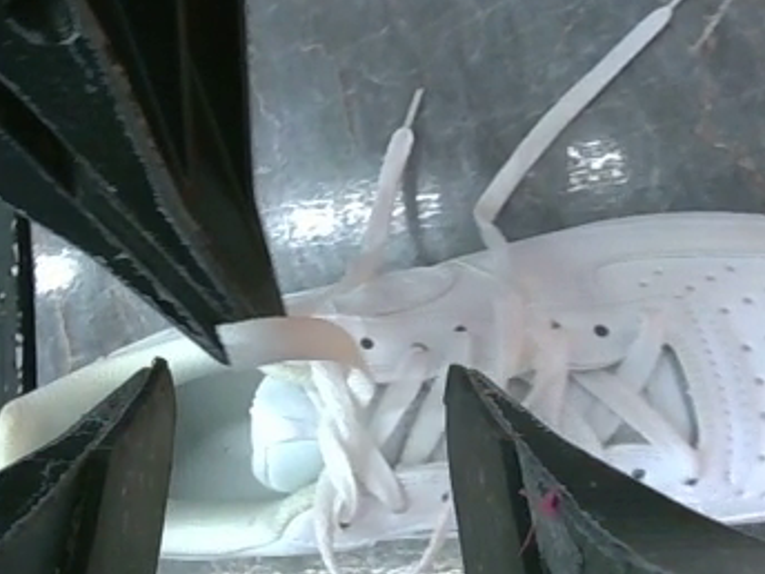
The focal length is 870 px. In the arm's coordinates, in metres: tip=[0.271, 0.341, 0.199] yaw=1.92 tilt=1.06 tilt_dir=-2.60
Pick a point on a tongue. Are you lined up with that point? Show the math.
Tongue: at (287, 461)
Where the gripper would land if lowered straight down: (417, 400)
Offset right in the picture ~ -0.036 m
Offset up in the picture ~ -0.016 m
Picture right, in the arm's axes = (cos(yaw), sin(yaw)) = (cos(1.92), sin(1.92)) = (-0.342, 0.940)
Picture up, in the arm's axes = (-sin(yaw), cos(yaw)) = (-0.940, -0.342)
Move = offset right * picture right + offset up * picture up = -0.036 * (-0.342, 0.940) + (-0.016) * (-0.940, -0.342) = (0.027, -0.028) m
New position = tip + move = (0.271, 0.341) + (0.027, -0.028) = (0.298, 0.313) m
Distance to move = sqrt(0.027**2 + (-0.028)**2) = 0.039 m
Lined up (within 0.02 m)? 0.039 >= 0.02, so no
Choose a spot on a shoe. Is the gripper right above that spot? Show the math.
Shoe: at (761, 365)
Where the gripper would land if lowered straight down: (417, 400)
Offset right in the picture ~ 0.086 m
Offset up in the picture ~ 0.008 m
Picture right, in the arm's axes = (cos(yaw), sin(yaw)) = (cos(1.92), sin(1.92)) = (-0.342, 0.940)
Picture up, in the arm's axes = (-sin(yaw), cos(yaw)) = (-0.940, -0.342)
Move = offset right * picture right + offset up * picture up = 0.086 * (-0.342, 0.940) + 0.008 * (-0.940, -0.342) = (-0.037, 0.078) m
New position = tip + move = (0.271, 0.341) + (-0.037, 0.078) = (0.234, 0.419) m
Distance to move = sqrt((-0.037)**2 + 0.078**2) = 0.086 m
Lined up (within 0.02 m)? 0.086 >= 0.02, so no
